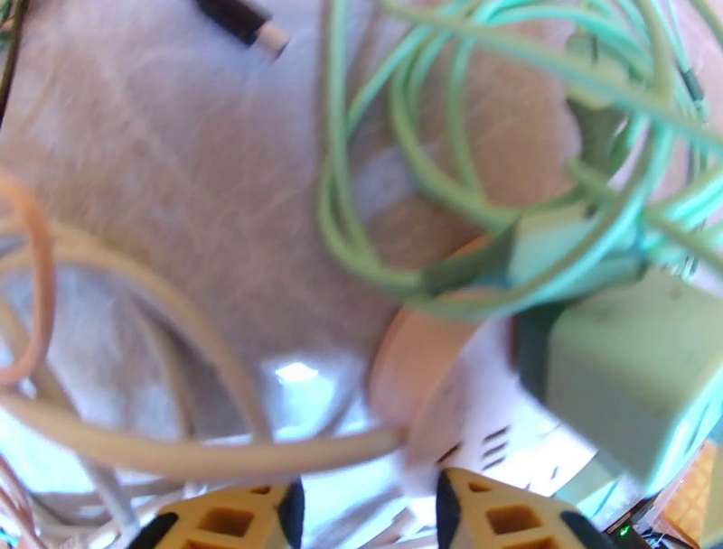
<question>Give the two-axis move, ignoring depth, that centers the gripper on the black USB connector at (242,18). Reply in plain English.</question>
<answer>Move 2.7 cm left and 10.6 cm up to align with the black USB connector at (242,18).</answer>
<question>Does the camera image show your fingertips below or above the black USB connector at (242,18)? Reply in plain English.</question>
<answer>In the camera image, the fingertips are below the black USB connector at (242,18).</answer>
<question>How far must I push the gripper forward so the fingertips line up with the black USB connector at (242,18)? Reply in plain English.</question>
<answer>Roughly 2.0 cm.</answer>
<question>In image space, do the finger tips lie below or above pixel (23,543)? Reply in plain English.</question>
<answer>The finger tips appear above pixel (23,543) in the shot.</answer>
